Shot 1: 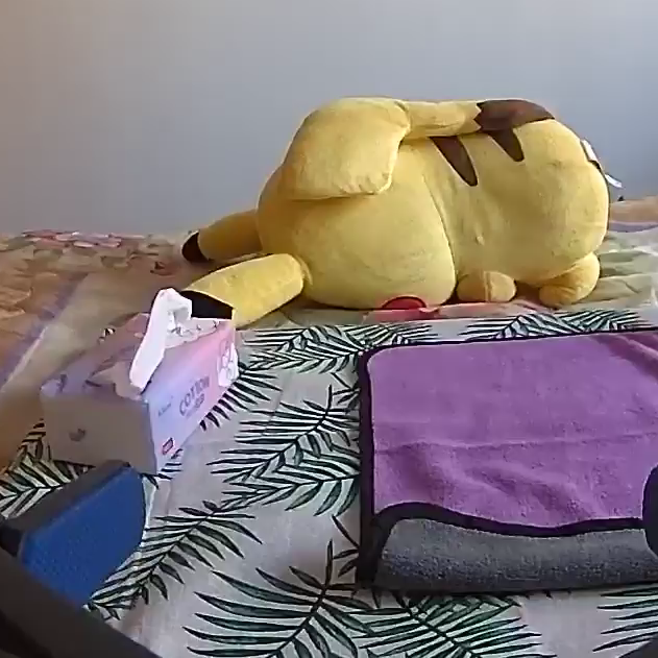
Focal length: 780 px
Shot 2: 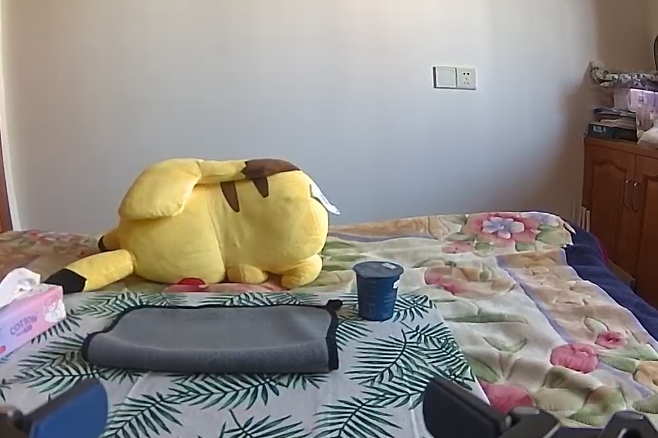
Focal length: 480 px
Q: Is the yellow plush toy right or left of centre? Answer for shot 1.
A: right
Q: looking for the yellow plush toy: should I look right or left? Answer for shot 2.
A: left
